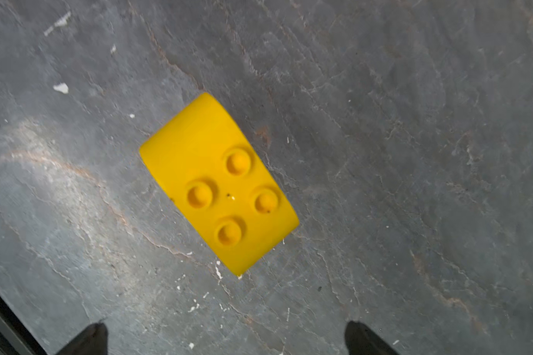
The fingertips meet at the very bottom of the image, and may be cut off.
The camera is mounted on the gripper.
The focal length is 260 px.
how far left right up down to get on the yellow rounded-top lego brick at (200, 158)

left 1.0 centimetres / up 5.8 centimetres

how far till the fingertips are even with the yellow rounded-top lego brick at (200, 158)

2.0 centimetres

